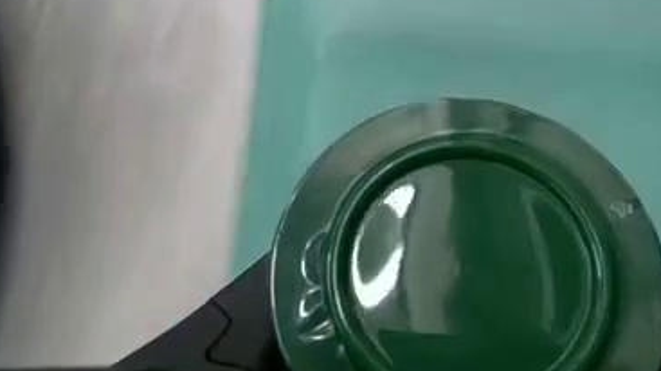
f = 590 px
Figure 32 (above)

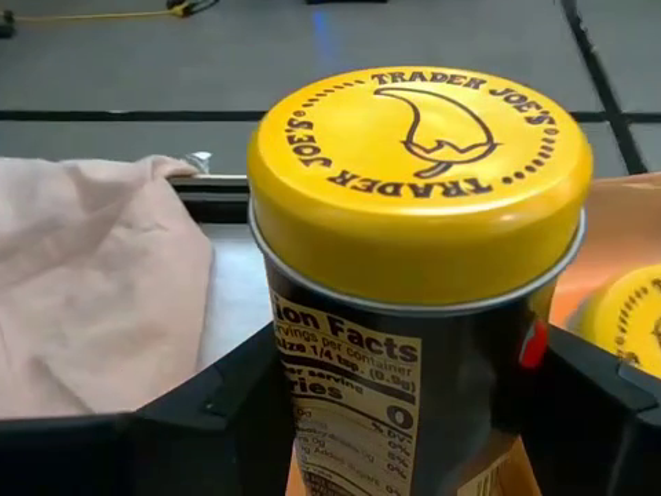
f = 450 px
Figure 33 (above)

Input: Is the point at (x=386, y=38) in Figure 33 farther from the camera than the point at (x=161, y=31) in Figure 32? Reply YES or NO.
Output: YES.
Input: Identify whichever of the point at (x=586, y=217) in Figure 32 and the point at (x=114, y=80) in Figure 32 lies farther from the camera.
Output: The point at (x=114, y=80) in Figure 32.
